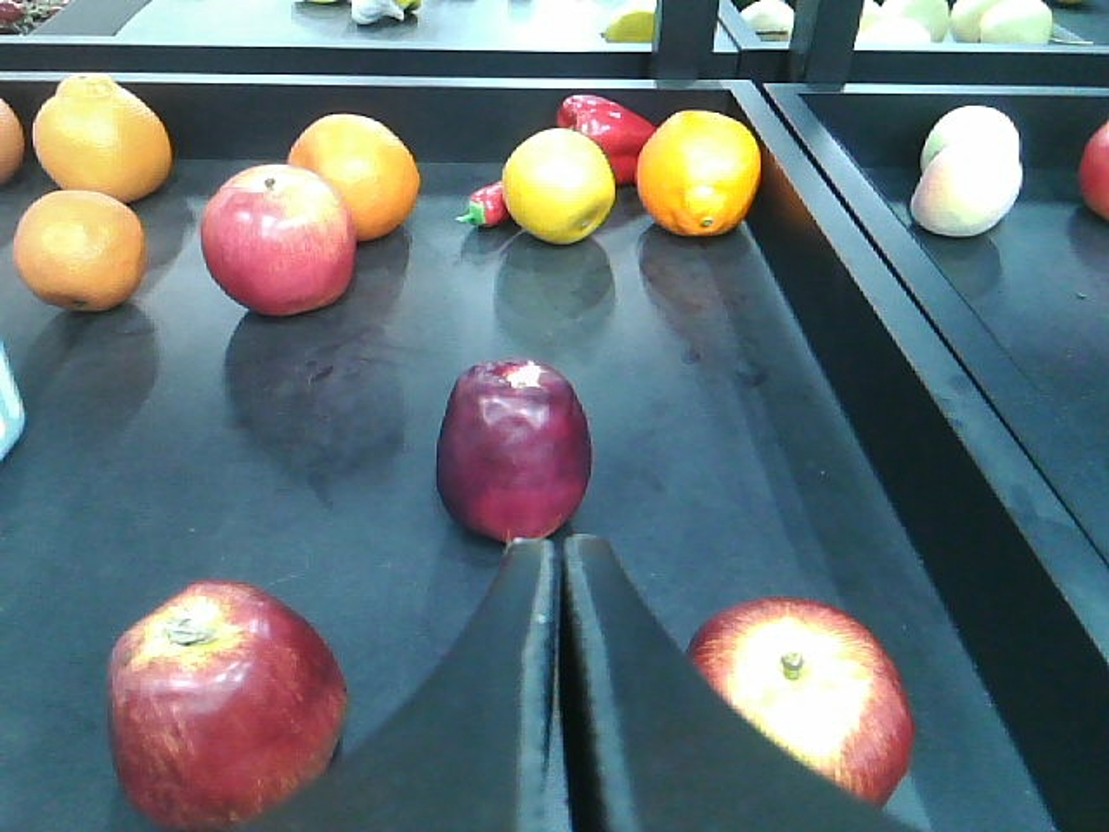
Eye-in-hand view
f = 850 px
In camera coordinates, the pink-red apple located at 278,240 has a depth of 53cm.
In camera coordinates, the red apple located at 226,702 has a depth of 27cm.
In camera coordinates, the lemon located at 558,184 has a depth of 62cm.
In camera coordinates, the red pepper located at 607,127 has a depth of 72cm.
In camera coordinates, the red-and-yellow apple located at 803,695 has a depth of 27cm.
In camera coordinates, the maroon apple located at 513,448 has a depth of 38cm.
